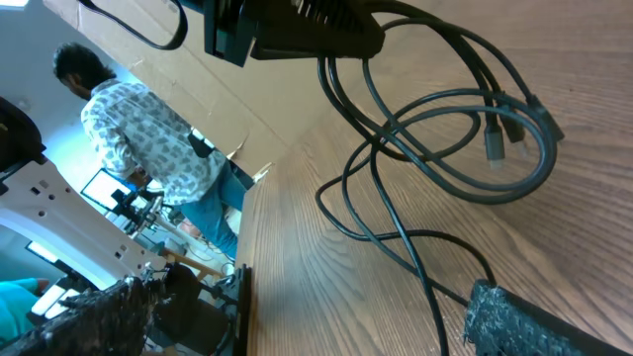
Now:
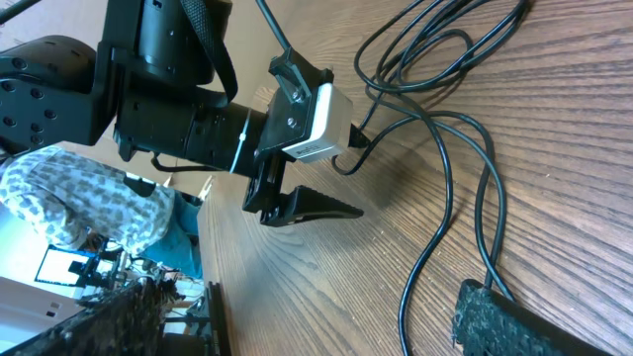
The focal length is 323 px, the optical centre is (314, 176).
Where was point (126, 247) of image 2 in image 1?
[166, 196]
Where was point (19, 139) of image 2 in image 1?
moved
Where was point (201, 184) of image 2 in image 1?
[259, 167]
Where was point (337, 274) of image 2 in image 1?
[385, 315]
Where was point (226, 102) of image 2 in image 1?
moved
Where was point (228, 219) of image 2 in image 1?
[278, 210]
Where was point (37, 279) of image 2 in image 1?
[82, 192]
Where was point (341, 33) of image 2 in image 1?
[453, 80]
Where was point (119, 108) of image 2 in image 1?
moved
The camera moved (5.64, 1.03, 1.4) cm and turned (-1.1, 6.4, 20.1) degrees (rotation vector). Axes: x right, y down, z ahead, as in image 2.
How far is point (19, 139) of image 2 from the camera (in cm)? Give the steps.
In image 1: it moved, so can't triangulate
Depth by eye: about 20.3 cm
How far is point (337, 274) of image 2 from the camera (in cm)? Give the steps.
In image 1: (385, 315)
Lens distortion: small
Without the rotation = (385, 315) rotated by (1.1, -6.4, -20.1) degrees = (389, 279)
Disparity in x = 389 - 337 = 52 px
Pixels from centre = 389 - 314 = 75 px
Depth = (focal length * move right - pixels from centre * move ahead) / disparity = (323 * 5.64 - 75 * 1.4) / 52 = (1821.72 - 105) / 52 = 1716.72 / 52 = 33.0 cm
